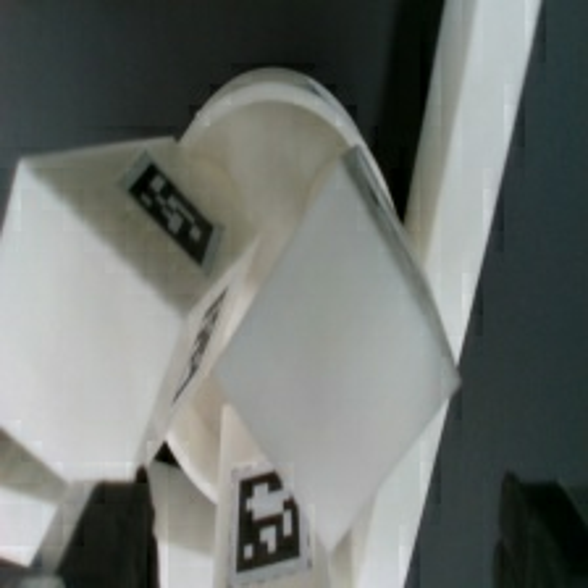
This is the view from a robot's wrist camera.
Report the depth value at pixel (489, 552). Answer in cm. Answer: around 21.9 cm
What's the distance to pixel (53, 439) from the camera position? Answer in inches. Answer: around 3.5 in
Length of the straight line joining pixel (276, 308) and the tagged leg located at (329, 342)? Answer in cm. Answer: around 1.1 cm
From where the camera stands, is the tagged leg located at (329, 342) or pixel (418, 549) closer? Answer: the tagged leg located at (329, 342)
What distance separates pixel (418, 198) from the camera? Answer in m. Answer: around 0.167 m
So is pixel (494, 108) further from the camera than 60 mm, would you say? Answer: yep
